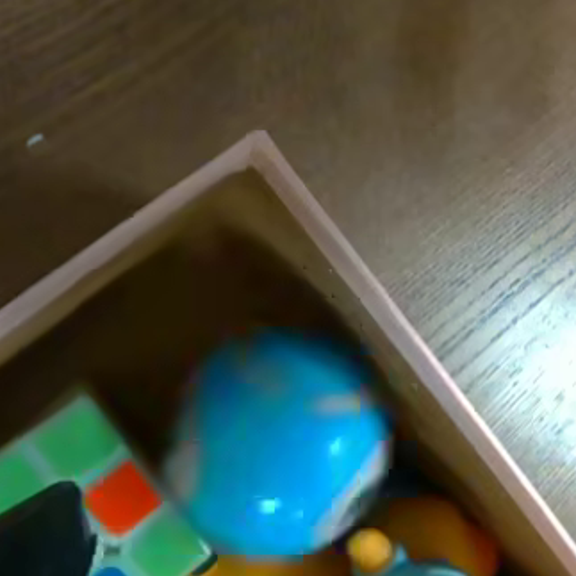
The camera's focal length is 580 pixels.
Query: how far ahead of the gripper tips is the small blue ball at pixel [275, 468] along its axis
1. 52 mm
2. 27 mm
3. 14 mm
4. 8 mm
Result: 1
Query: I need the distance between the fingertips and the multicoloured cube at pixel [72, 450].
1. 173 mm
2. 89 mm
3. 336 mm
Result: 2
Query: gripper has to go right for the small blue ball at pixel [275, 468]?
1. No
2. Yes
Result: 1
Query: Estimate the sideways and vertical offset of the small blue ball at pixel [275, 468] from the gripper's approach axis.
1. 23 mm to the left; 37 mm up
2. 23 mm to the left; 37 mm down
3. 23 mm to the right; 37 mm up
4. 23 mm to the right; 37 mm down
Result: 2
